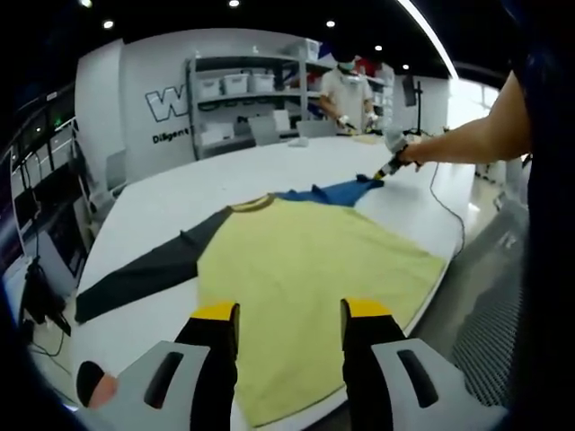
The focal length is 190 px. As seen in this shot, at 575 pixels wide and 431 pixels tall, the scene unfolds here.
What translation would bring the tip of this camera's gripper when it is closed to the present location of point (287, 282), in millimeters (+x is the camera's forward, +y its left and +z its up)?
(137, 4, -46)

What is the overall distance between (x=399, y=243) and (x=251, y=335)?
292mm

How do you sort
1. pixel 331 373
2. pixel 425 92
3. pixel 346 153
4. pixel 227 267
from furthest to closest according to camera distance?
pixel 425 92, pixel 346 153, pixel 227 267, pixel 331 373

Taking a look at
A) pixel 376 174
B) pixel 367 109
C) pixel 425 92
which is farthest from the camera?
pixel 425 92

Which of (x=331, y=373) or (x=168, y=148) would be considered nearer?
(x=331, y=373)

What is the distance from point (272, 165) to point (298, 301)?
645 millimetres

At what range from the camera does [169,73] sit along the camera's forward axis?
161.0 cm

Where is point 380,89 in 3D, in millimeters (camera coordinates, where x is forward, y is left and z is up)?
(3602, -2204, 3111)

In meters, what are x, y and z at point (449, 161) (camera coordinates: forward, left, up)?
(0.337, -0.391, 0.133)

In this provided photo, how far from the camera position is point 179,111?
1964 mm

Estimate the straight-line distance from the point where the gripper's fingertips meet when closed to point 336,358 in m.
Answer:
0.123

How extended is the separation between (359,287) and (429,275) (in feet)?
0.421

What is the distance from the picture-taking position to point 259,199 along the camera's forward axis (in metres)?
0.482

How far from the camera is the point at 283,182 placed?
0.599m

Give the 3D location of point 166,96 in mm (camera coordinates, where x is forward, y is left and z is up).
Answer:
(1757, 1651, 1567)

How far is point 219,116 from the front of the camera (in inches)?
92.18

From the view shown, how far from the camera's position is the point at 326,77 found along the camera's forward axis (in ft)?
4.650

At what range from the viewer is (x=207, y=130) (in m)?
2.000

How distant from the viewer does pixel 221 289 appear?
0.248 metres

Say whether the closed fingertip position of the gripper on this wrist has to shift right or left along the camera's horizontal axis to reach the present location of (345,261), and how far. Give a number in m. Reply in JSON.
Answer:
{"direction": "right", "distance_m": 0.089}

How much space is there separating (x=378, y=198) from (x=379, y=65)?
4990 mm

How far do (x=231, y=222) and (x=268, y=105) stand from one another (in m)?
2.913

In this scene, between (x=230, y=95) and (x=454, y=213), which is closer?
(x=454, y=213)

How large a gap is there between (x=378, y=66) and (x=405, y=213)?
197.84 inches

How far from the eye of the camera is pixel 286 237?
352 millimetres

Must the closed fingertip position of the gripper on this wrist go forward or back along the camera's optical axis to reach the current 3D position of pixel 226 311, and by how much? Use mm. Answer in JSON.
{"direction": "back", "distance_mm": 35}

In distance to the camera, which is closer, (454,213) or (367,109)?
(454,213)
